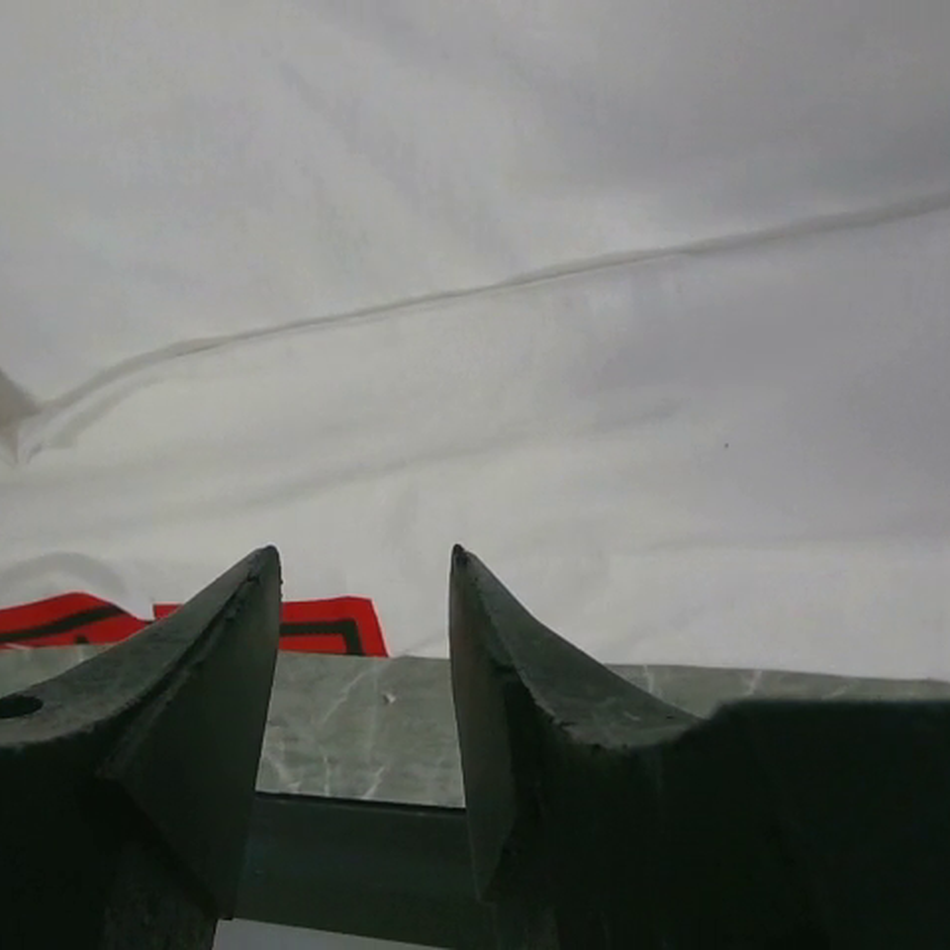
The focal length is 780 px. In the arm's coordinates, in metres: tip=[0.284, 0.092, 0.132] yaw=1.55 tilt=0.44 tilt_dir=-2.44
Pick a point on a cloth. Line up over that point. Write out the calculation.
Cloth: at (600, 295)
Spot straight below the gripper: (489, 339)
Error right in the picture ≈ 0.032 m
Error up in the picture ≈ 0.018 m
Picture right, in the arm's axes = (cos(yaw), sin(yaw)) = (cos(1.55), sin(1.55)) = (0.021, 1.000)
Picture up, in the arm's axes = (-sin(yaw), cos(yaw)) = (-1.000, 0.021)
Move = error right × picture right + error up × picture up = 0.032 × (0.021, 1.000) + 0.018 × (-1.000, 0.021) = (-0.017, 0.032) m
Target = tip + move = (0.284, 0.092) + (-0.017, 0.032) = (0.267, 0.124) m
Length of the move = √((-0.017)² + 0.032²) = 0.036 m
Lined up to begin with (within 0.02 m)? 0.036 ≥ 0.02, so no
